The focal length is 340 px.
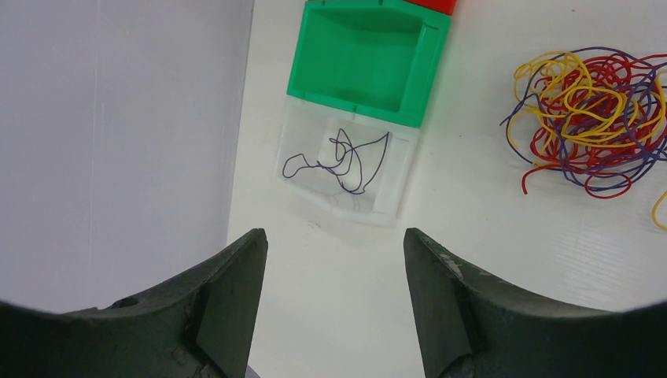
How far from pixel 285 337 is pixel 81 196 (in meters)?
0.404

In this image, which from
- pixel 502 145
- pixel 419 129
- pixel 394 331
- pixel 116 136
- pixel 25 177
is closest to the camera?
pixel 502 145

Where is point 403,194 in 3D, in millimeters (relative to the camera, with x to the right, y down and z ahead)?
(82, 5, 429)

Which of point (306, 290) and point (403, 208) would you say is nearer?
point (403, 208)

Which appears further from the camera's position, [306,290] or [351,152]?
[306,290]

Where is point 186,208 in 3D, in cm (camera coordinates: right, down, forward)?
(-29.6, 3.5, 65.9)

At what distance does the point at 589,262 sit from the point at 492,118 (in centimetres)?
16.4

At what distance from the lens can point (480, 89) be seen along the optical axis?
36.5 cm

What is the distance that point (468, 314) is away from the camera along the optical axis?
75mm

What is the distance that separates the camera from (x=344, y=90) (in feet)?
1.601

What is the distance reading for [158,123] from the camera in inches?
23.14

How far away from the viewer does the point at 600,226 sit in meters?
0.299

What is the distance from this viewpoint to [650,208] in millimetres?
276

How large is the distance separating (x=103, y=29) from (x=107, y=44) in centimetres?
2.1

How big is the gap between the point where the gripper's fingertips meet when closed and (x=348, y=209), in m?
0.258

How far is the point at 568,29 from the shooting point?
31.1cm

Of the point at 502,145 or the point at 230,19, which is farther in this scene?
the point at 230,19

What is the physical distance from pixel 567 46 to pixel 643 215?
0.535 ft

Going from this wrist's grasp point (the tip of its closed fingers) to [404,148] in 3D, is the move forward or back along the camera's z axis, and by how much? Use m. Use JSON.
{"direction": "forward", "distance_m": 0.240}

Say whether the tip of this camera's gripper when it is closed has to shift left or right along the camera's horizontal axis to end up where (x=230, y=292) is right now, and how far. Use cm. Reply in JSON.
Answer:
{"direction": "left", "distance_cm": 2.9}

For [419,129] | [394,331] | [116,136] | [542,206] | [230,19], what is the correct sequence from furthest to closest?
[230,19], [116,136], [394,331], [419,129], [542,206]

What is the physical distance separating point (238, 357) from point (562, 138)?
0.301 metres

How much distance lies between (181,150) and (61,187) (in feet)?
0.614

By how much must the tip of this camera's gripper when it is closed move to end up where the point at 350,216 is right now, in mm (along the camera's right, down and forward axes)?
(15, 13, 253)

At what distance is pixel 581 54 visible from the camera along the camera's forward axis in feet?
1.000

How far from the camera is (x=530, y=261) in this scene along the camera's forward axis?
336 millimetres

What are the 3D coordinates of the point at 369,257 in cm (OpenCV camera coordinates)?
(4.2, 9.2, 46.9)
